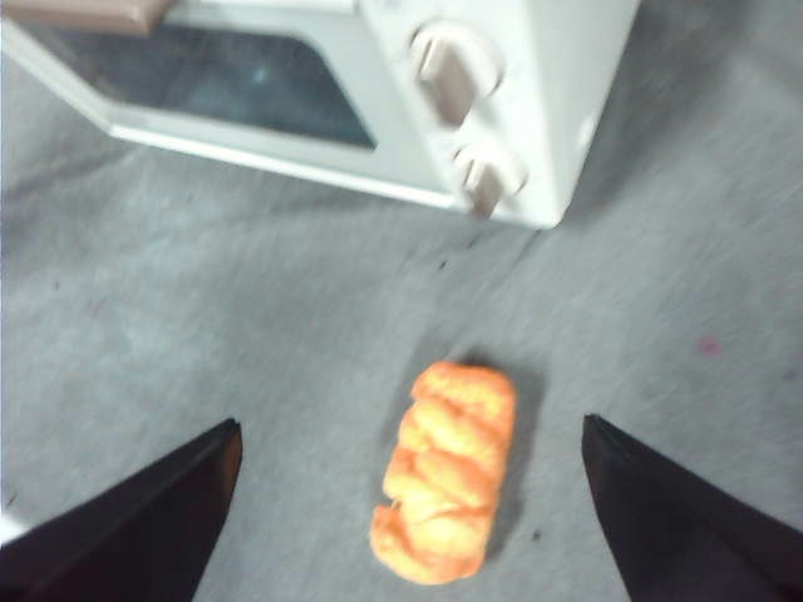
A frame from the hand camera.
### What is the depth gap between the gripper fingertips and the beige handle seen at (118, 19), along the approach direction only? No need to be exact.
~149 mm.

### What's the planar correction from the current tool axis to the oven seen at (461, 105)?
18 mm right, 63 mm up.

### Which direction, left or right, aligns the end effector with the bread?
Right.

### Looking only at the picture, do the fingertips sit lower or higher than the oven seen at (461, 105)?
Lower.

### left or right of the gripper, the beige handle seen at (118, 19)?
Left.

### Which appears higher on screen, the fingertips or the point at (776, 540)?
The fingertips.

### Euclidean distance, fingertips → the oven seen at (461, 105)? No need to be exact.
~141 mm.

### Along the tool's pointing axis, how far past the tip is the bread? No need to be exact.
~120 mm.

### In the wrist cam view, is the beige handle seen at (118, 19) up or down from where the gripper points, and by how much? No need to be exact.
95 mm up.

